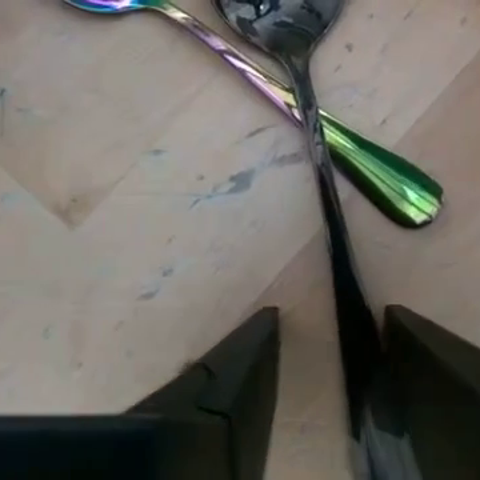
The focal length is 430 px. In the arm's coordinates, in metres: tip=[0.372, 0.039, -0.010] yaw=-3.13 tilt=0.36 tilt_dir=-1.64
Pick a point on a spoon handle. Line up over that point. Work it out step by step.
Spoon handle: at (332, 228)
Spot straight below the gripper: (327, 319)
Error right in the image ≈ 0.001 m
Error up in the image ≈ 0.023 m
Image right, in the arm's axes = (cos(yaw), sin(yaw)) = (cos(-3.13), sin(-3.13)) = (-1.000, -0.012)
Image up, in the arm's axes = (-sin(yaw), cos(yaw)) = (0.012, -1.000)
Move = error right × image right + error up × image up = 0.001 × (-1.000, -0.012) + 0.023 × (0.012, -1.000) = (-0.001, -0.023) m
Target = tip + move = (0.372, 0.039) + (-0.001, -0.023) = (0.371, 0.016) m
Distance to move = √((-0.001)² + (-0.023)²) = 0.023 m
Lined up before the move (within 0.02 m)? 0.023 ≥ 0.02, so no
